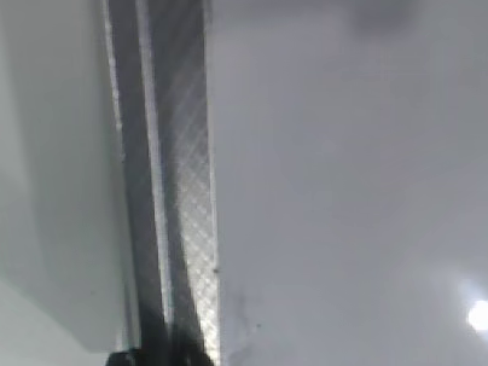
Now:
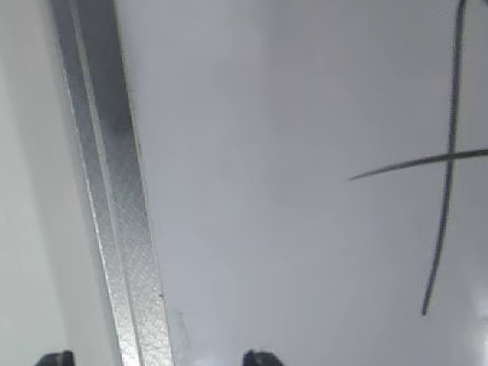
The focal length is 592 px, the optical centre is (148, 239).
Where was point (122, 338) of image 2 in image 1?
moved
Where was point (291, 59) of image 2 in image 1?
out of view
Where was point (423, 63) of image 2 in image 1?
out of view
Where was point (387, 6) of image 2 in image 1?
out of view
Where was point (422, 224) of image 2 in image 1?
out of view
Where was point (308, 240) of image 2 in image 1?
[398, 223]
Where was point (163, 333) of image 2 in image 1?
moved
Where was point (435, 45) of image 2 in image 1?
out of view
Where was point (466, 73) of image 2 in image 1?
out of view
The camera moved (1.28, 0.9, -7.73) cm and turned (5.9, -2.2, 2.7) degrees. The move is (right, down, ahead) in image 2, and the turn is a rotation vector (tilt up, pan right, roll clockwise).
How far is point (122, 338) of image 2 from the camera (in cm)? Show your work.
In image 1: it moved, so can't triangulate
Estimated depth ≈ 25.5 cm
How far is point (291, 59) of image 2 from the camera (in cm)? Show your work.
In image 1: out of view, so can't triangulate
Estimated depth ≈ 21.8 cm
